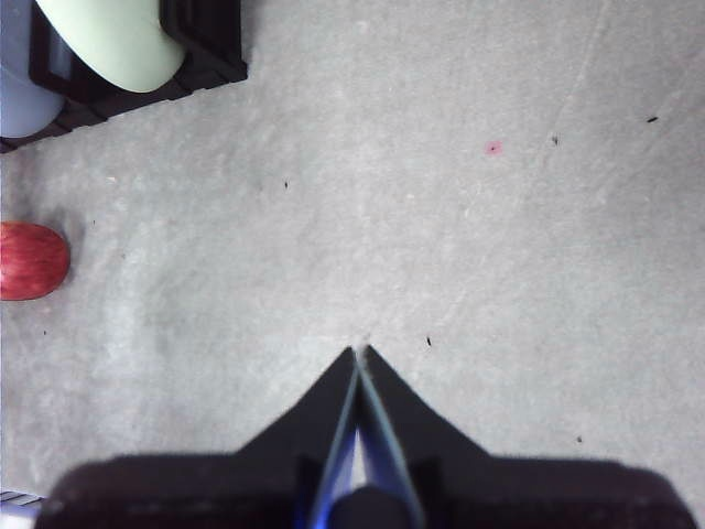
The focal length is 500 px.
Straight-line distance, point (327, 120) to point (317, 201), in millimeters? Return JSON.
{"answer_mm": 62}
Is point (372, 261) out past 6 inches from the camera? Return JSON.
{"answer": true}
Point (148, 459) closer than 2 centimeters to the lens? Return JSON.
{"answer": false}
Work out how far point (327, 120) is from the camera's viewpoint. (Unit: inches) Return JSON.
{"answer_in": 14.9}
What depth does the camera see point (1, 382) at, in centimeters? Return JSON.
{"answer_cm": 50.9}
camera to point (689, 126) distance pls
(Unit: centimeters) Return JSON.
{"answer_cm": 28.0}
